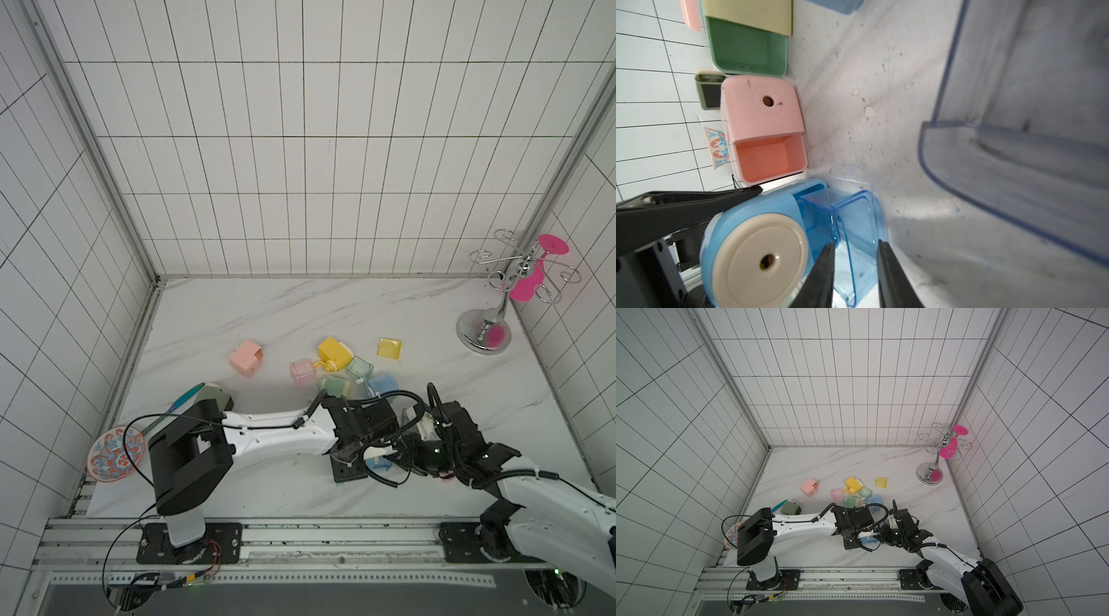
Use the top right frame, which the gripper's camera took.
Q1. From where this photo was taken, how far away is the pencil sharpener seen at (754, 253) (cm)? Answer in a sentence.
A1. The pencil sharpener seen at (754, 253) sits 9.9 centimetres from the camera.

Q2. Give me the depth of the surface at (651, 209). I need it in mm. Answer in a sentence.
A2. The camera is separated from the surface at (651, 209) by 97 millimetres.

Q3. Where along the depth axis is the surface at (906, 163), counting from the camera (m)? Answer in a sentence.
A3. The distance from the camera to the surface at (906, 163) is 0.087 metres.

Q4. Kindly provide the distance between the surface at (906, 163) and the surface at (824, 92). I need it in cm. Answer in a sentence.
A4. The actual distance between the surface at (906, 163) and the surface at (824, 92) is close to 7.8 centimetres.

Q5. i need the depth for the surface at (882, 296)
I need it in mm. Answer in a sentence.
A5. The surface at (882, 296) sits 83 millimetres from the camera.

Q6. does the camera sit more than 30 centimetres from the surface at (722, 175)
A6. yes

